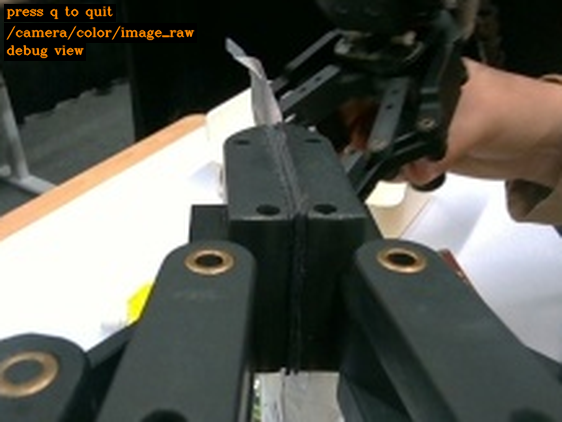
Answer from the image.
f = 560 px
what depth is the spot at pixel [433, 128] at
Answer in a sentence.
The camera is separated from the spot at pixel [433, 128] by 242 mm.
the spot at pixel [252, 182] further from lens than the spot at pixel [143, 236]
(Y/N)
N
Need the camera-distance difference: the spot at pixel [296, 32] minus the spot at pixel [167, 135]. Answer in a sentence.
The depth gap between the spot at pixel [167, 135] and the farther spot at pixel [296, 32] is 492 mm.
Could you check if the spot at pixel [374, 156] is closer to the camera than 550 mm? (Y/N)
Y
